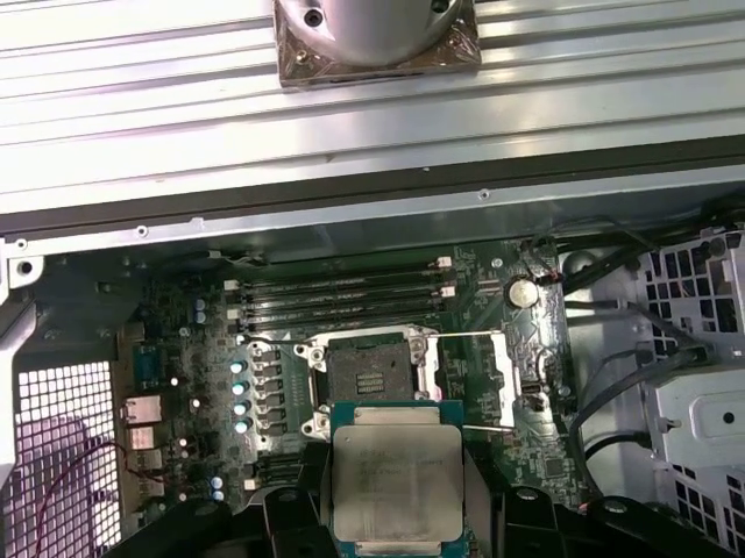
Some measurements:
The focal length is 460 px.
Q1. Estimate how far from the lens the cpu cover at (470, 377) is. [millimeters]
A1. approx. 324 mm

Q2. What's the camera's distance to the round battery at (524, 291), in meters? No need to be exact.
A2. approx. 0.32 m

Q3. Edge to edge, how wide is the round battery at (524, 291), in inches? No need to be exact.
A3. approx. 1 in

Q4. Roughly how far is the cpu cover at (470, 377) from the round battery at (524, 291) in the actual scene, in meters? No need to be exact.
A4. approx. 0.07 m

